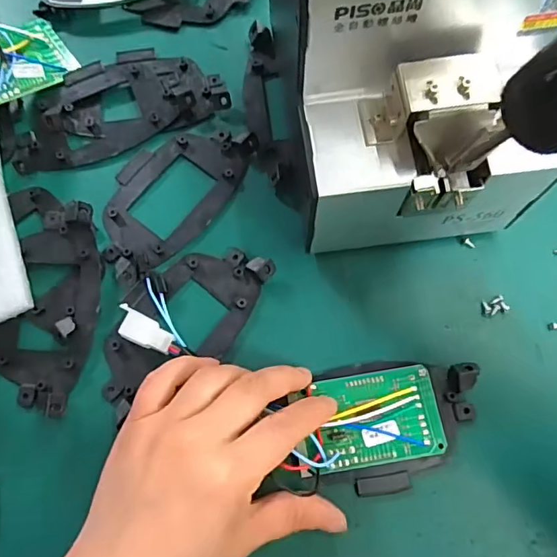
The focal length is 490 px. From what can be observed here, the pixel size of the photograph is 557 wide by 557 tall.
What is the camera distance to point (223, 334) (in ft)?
0.951

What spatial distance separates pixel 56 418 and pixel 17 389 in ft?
0.107

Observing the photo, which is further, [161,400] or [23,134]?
[23,134]

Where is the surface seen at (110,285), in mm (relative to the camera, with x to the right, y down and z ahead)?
(-104, 5, 298)

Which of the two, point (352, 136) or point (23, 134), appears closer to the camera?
point (352, 136)

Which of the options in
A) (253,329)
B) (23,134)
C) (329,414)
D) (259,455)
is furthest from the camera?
(23,134)

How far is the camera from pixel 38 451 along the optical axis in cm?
26.9

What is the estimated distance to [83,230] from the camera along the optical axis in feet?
0.996

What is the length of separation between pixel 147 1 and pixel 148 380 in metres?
0.293

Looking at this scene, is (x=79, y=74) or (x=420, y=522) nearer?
(x=420, y=522)

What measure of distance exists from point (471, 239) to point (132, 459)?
23.6 centimetres

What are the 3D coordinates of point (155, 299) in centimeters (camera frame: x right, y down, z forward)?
(-7.5, 1.3, 29.4)

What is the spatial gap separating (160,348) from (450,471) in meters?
0.176

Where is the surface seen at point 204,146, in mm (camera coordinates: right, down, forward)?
(-51, -89, 333)

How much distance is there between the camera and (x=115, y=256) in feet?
1.000

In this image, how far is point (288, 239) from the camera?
0.309m

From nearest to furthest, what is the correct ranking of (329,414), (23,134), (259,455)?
1. (259,455)
2. (329,414)
3. (23,134)

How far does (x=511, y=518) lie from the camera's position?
0.851 feet

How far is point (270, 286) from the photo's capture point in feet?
0.983

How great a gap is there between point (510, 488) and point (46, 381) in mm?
271

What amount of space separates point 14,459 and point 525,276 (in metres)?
0.321

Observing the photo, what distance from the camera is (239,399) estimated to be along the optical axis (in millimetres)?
233

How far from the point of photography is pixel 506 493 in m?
0.263
